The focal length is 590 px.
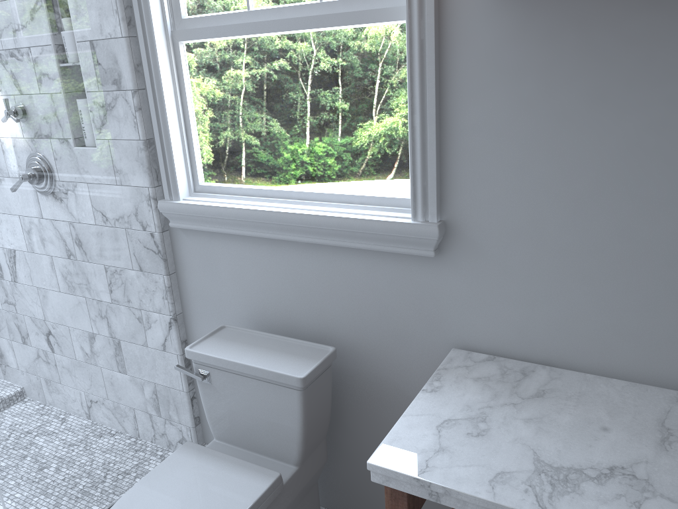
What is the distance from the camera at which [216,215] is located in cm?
189

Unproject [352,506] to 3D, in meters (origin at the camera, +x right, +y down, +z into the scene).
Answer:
(0.05, 0.89, 2.08)

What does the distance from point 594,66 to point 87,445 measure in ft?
13.1

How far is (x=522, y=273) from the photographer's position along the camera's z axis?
150 cm

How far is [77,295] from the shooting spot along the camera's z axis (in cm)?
428

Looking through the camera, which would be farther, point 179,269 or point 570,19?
point 179,269

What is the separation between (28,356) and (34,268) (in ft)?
2.08

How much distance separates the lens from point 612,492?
42.9 inches

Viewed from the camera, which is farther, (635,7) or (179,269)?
(179,269)

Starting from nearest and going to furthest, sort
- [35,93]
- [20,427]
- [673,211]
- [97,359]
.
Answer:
[673,211]
[20,427]
[97,359]
[35,93]

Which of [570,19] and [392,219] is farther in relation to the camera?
[392,219]

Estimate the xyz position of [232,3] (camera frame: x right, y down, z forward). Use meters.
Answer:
(-2.41, -5.68, 13.30)

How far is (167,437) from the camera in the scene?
4.48 metres

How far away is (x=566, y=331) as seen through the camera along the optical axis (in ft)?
4.88

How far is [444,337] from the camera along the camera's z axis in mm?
1673

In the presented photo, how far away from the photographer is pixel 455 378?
4.93 ft

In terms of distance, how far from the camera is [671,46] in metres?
1.19

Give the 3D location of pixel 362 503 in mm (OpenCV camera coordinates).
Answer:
(82, 867, 2048)

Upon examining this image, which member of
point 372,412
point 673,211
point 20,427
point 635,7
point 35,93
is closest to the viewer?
point 635,7

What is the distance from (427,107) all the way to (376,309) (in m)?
0.62

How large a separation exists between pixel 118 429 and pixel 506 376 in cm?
361

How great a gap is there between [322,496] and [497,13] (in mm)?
1690

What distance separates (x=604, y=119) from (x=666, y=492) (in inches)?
30.2
